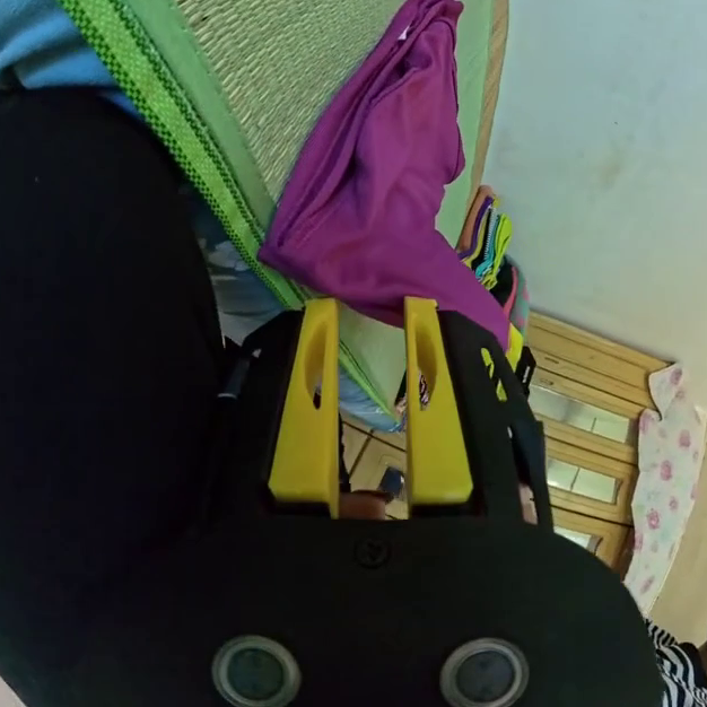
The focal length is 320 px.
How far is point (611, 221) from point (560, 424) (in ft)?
4.657

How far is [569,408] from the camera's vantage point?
6.444 feet

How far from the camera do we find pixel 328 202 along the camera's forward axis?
201mm

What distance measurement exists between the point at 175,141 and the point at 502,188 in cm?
169.4

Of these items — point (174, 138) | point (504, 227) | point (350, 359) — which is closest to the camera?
point (174, 138)

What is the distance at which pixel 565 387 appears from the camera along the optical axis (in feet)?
6.453

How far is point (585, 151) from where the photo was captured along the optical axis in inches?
36.16

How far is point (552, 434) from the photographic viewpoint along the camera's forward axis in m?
1.914

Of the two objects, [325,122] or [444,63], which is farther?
[444,63]

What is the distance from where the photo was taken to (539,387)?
201.0 cm

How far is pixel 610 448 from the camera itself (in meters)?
1.798

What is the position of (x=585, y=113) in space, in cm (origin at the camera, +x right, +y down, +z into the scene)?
(88.6, -89.1, 76.6)

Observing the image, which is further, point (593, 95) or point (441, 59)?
point (593, 95)

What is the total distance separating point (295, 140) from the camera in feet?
0.561

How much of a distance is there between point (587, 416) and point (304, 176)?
99.48 inches

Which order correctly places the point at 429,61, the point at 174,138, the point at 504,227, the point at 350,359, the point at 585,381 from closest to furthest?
the point at 174,138
the point at 429,61
the point at 350,359
the point at 504,227
the point at 585,381

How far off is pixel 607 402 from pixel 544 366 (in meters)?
0.587

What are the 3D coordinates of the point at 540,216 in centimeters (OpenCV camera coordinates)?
(100.1, -71.4, 139.9)

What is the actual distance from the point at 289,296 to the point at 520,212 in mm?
1695

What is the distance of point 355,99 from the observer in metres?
0.189

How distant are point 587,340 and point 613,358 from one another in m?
0.268

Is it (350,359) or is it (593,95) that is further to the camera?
(593,95)

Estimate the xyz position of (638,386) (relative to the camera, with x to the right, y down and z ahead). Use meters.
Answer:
(2.182, 0.334, 1.826)
